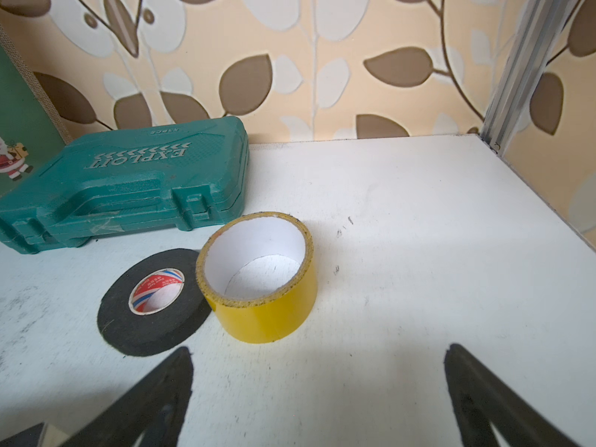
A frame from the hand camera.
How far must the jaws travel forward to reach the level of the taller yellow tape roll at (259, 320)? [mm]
Close to 66 mm.
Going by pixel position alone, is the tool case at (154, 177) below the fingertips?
No.
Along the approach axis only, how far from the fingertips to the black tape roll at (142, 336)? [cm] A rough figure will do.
Roughly 7 cm.
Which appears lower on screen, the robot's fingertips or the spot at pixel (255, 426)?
The spot at pixel (255, 426) is lower in the camera image.
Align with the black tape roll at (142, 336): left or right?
Confirmed: left.
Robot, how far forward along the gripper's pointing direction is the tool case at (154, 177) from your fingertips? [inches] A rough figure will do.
That'd be 8 in.
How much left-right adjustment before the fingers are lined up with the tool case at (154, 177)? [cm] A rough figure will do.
From here, 18 cm left.
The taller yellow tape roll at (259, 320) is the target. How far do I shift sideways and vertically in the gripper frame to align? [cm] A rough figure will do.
You'd move 4 cm left and 5 cm down.
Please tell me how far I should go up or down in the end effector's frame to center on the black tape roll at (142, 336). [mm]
Move the gripper 73 mm down.
